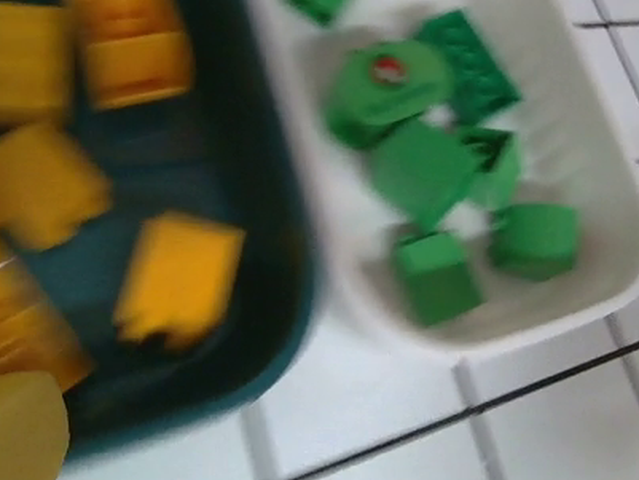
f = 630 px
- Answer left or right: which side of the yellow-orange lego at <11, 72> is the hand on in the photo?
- right
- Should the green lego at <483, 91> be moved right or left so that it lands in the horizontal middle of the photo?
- left
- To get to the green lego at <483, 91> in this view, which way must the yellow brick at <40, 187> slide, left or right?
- right
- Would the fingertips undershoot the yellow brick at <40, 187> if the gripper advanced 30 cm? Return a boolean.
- false
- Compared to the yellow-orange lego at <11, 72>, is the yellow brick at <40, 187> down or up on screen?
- down
